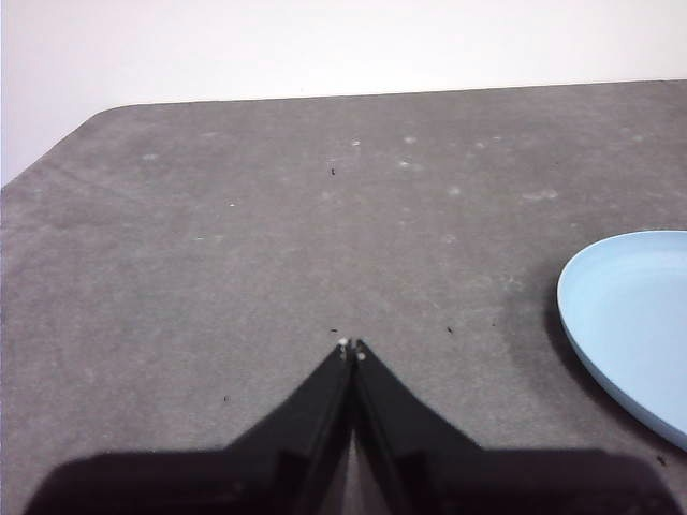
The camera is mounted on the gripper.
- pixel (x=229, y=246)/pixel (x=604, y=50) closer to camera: Pixel (x=229, y=246).
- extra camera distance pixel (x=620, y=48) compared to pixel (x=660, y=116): 112 millimeters.
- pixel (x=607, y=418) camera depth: 249 millimeters.
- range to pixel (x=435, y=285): 346 millimeters.
